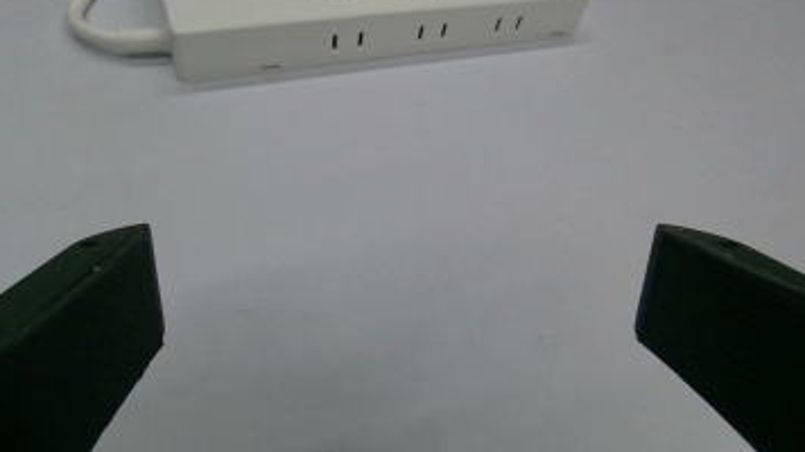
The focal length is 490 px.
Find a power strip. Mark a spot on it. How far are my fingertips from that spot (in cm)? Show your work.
Where the fingertips would meet: pixel (410, 265), depth: about 11.2 cm
Power strip: pixel (362, 12), depth: about 21.9 cm
Ahead = object depth - fingertip depth = 21.9 - 11.2 = 10.7 cm
Right of the fingertips: about -1.1 cm
Down from the fingertips: about -10.7 cm
Straight-line distance = sqrt(ahead^2 + right^2 + down^2) = sqrt(10.7^2 + (-1.1)^2 + (-10.7)^2) = 15.2 cm
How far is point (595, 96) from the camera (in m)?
0.241
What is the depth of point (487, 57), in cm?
25.0
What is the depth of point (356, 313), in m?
0.159
